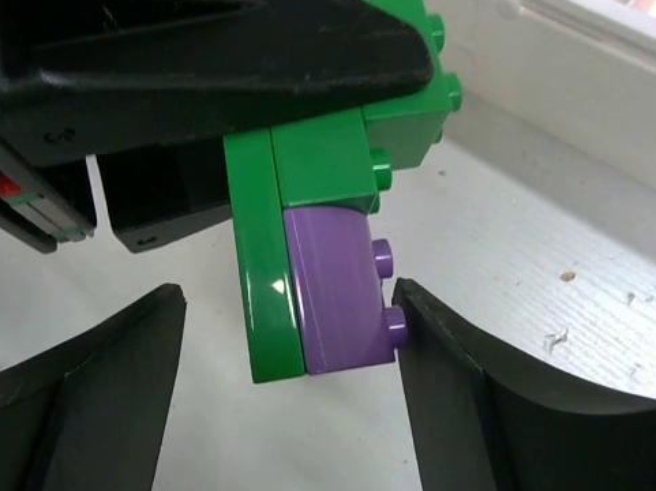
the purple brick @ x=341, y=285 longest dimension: 3.1 cm
